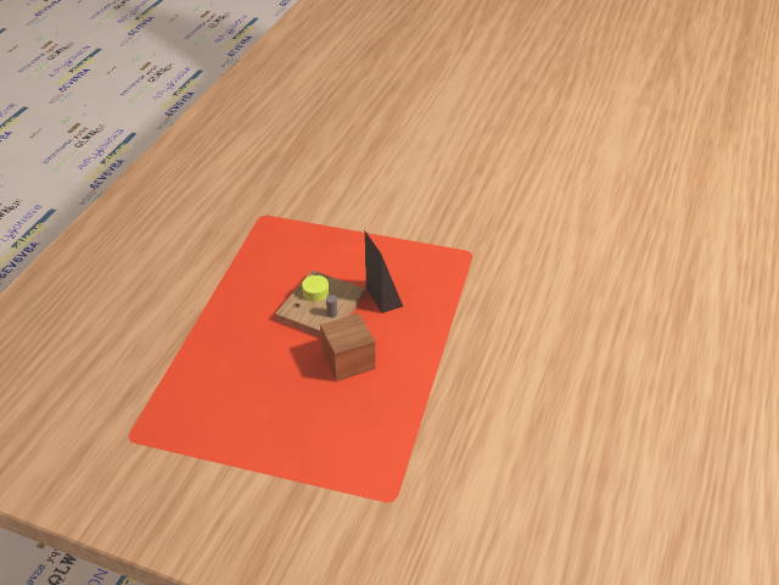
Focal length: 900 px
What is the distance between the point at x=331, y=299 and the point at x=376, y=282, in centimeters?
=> 5 cm
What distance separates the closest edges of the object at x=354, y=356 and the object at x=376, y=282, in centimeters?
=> 5 cm
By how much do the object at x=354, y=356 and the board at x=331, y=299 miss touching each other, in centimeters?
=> 1 cm
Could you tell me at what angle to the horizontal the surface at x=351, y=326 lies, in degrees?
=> 0°
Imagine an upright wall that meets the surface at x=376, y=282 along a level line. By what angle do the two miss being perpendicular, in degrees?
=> 90°
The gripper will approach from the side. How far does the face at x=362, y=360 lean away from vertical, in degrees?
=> 0°
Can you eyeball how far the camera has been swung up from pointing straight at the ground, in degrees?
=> 46°
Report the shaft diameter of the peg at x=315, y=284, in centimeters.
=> 3 cm
